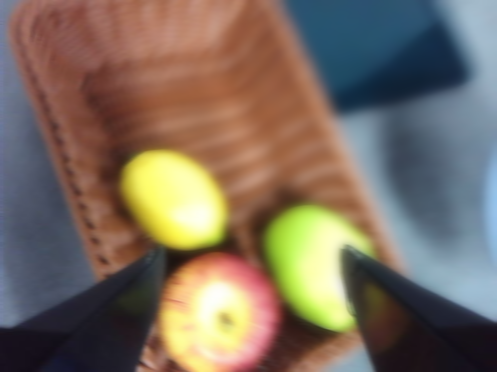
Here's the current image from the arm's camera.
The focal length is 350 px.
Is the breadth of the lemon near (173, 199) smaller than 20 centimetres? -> Yes
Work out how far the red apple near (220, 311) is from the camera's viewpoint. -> 20.7 centimetres
